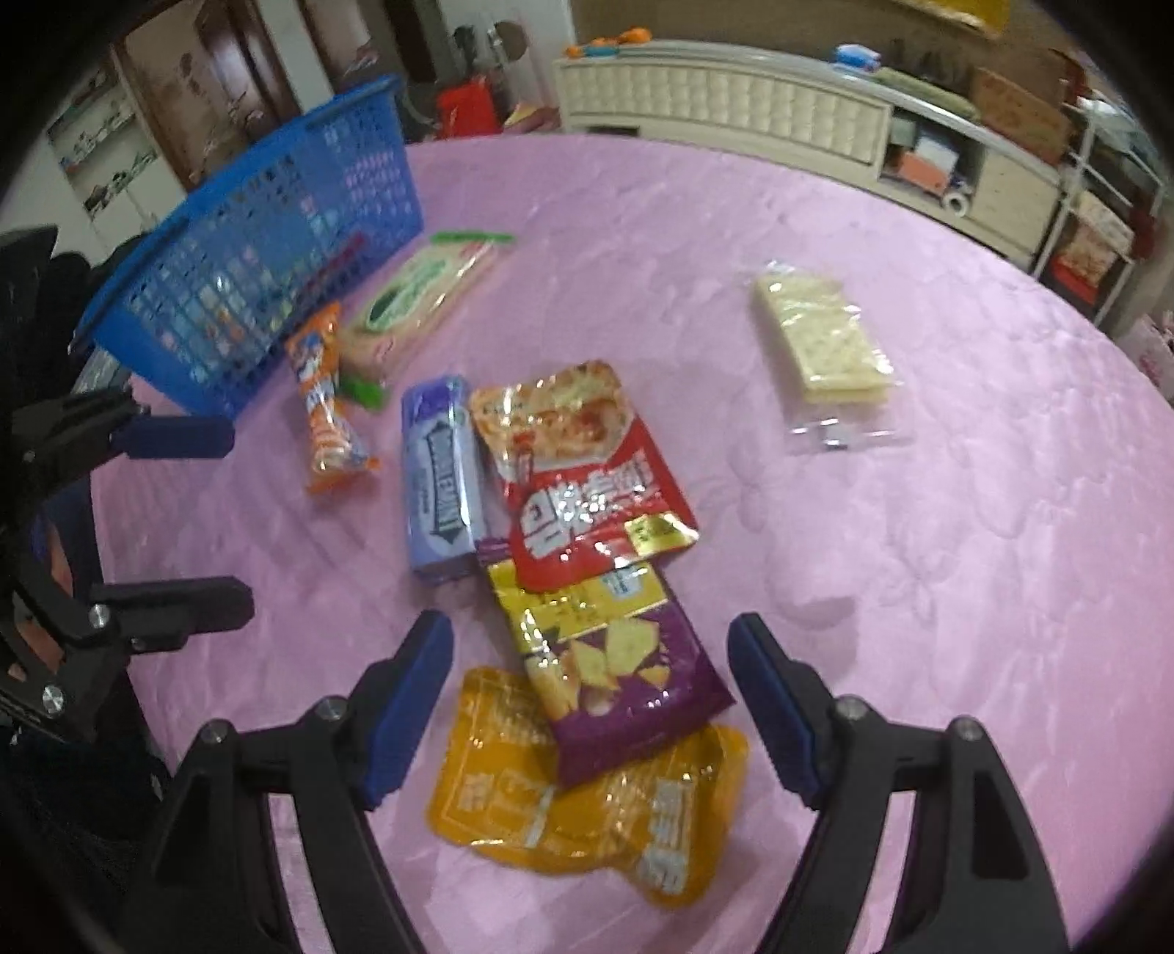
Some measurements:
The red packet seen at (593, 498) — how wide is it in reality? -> Something like 0.051 m.
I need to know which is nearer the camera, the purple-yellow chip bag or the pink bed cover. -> The nearer one is the purple-yellow chip bag.
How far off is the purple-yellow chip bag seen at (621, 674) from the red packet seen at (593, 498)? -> Roughly 0.053 m.
